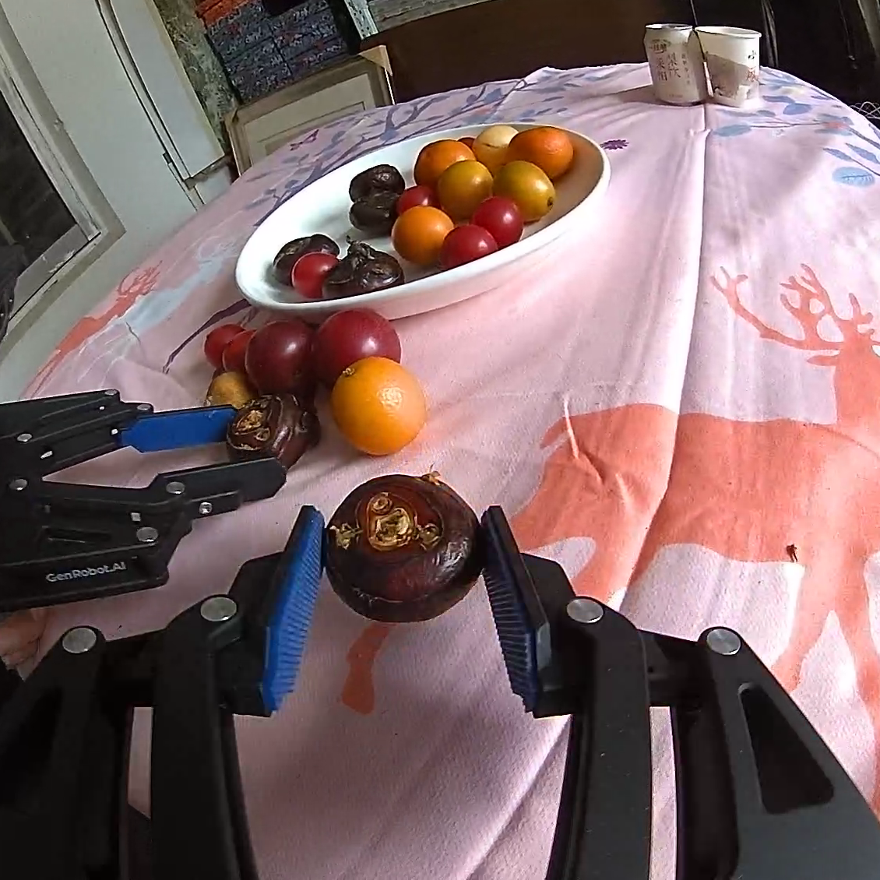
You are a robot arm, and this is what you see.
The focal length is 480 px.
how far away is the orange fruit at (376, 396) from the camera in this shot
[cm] ~17.7 cm.
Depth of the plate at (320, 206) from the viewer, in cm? ~37.5 cm.
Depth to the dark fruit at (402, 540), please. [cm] ~11.0 cm.
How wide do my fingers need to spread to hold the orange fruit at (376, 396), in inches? ~1.4 in.
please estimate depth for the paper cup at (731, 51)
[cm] ~29.2 cm.
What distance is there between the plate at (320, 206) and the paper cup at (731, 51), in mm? ~439 mm.
